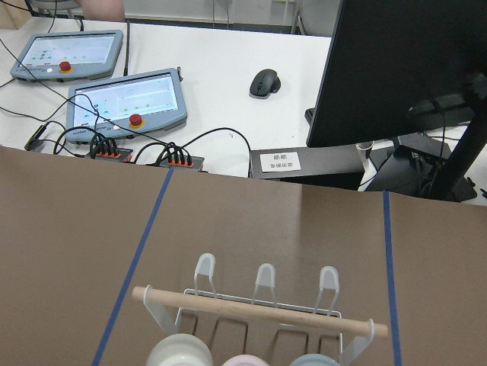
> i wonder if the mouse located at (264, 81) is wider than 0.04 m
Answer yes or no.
yes
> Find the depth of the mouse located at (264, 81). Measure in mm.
roughly 958 mm
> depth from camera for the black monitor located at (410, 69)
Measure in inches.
roughly 21.3 in
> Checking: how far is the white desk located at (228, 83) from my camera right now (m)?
roughly 1.006 m
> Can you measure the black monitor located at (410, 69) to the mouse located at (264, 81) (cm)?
roughly 47.4 cm
